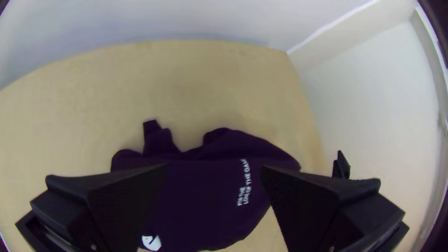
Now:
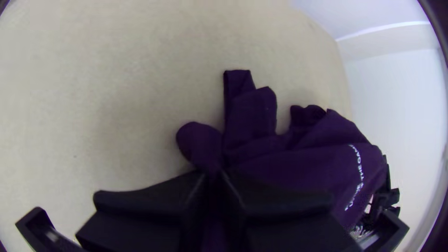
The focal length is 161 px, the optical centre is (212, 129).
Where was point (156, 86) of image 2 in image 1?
[109, 137]
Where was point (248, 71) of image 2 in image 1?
[155, 120]
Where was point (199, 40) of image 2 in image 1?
[128, 107]
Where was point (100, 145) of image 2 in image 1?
[87, 166]
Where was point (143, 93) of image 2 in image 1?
[103, 141]
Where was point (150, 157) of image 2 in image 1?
[109, 171]
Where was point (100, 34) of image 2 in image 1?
[80, 113]
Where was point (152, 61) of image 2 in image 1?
[106, 125]
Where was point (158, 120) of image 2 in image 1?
[111, 153]
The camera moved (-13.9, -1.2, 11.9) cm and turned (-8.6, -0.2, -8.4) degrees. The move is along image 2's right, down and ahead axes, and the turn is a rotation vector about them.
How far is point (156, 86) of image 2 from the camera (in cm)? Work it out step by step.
Match in image 1: (109, 137)
Lens distortion: too large to triangulate
Depth by eye ≈ 13.3 cm
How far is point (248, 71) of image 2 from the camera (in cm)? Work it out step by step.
Match in image 1: (155, 120)
Lens distortion: small
Without the rotation = (155, 120) rotated by (8.6, 0.2, 8.4) degrees = (158, 87)
Shift in x = 158 − 248 = -90 px
Pixels from centre = 158 − 212 = -54 px
Depth = (focal length × move right − pixels from centre × move ahead) / shift = (161 × (-13.9) − (-54) × 11.9) / (-90) = (-2237.9 − (-642.6)) / (-90) = -1595.3 / (-90) = 17.7 cm
